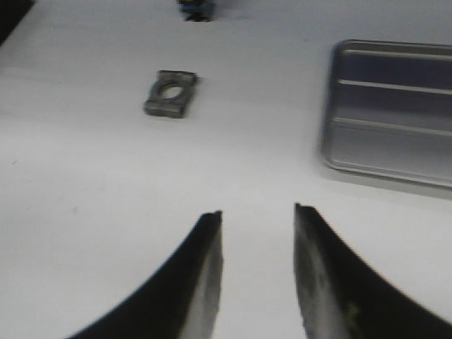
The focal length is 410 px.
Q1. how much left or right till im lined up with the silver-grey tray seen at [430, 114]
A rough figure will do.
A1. 15 cm right.

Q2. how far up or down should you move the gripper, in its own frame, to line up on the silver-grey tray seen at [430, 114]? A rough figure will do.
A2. 4 cm down.

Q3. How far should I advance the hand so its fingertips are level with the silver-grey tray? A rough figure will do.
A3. 23 cm.

